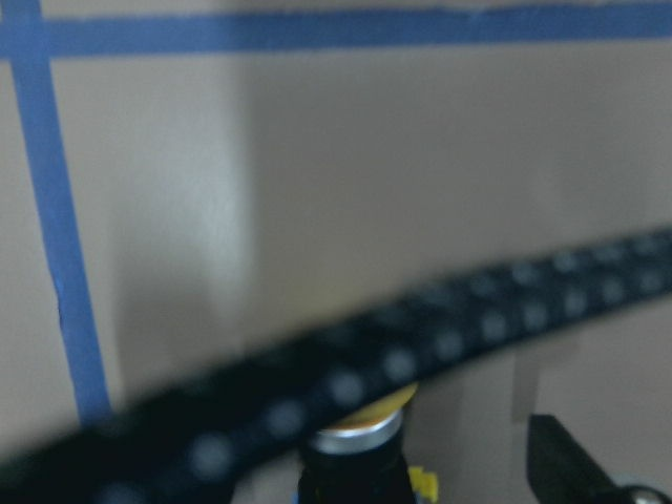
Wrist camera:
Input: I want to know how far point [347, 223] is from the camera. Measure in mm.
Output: 139
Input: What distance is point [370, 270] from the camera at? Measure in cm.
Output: 14.2
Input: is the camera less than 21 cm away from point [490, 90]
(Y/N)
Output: Y
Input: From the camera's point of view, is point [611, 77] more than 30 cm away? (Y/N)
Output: N
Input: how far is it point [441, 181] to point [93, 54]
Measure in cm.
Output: 9.8
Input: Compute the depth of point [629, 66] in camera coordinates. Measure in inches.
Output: 5.2
